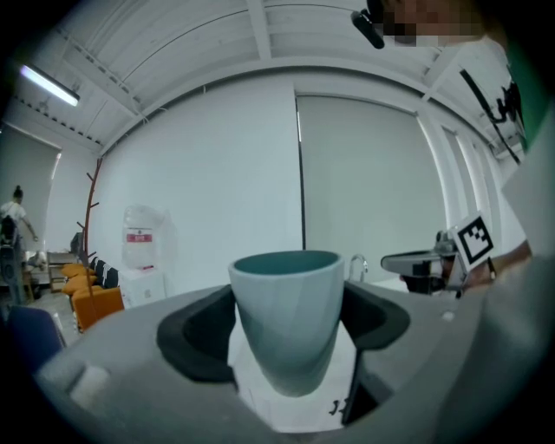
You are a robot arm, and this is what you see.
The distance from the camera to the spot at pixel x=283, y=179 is 80.0cm.
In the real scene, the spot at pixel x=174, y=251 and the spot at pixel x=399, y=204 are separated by 180.8cm, point to point.
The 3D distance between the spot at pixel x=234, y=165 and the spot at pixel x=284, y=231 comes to 58.1cm.
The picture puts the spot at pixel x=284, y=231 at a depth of 75.9cm.
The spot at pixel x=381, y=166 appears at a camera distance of 90.3cm.
